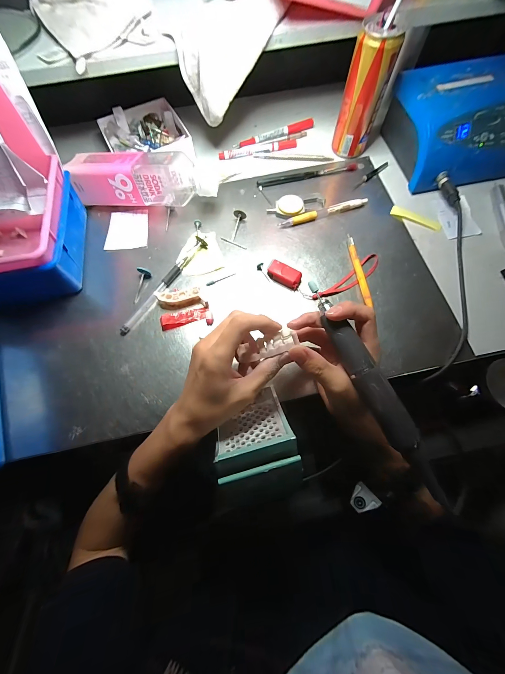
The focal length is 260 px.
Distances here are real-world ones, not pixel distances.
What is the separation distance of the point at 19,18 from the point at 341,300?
1.858 feet

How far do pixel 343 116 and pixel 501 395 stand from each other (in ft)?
1.613

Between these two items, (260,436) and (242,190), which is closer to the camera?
(260,436)

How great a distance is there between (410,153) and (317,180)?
0.143 metres

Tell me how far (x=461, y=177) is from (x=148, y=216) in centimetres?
49.1

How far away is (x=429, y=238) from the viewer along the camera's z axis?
0.377m

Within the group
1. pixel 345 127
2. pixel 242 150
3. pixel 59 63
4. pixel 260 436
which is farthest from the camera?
pixel 242 150

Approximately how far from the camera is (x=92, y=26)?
317 millimetres

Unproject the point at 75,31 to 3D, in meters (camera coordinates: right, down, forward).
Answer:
(-0.223, -0.384, 0.321)

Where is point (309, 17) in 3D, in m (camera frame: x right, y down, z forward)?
(0.074, -0.416, 0.333)

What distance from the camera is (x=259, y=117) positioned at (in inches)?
18.77

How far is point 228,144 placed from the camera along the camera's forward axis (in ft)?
1.503

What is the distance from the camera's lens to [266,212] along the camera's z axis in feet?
1.286

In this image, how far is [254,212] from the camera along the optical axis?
1.291 feet

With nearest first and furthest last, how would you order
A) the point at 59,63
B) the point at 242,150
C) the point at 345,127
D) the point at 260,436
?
the point at 260,436, the point at 59,63, the point at 345,127, the point at 242,150

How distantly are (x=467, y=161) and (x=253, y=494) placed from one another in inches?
23.02

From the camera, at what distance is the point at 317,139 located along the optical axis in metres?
0.453

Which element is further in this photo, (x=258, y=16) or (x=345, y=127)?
(x=345, y=127)

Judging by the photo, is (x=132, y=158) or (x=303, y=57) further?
(x=303, y=57)

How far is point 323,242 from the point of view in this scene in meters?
0.372

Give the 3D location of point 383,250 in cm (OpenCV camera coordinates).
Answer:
(18.8, -12.3, 36.6)

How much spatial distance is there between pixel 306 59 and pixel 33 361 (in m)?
0.655

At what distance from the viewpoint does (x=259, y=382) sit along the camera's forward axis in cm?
23.6
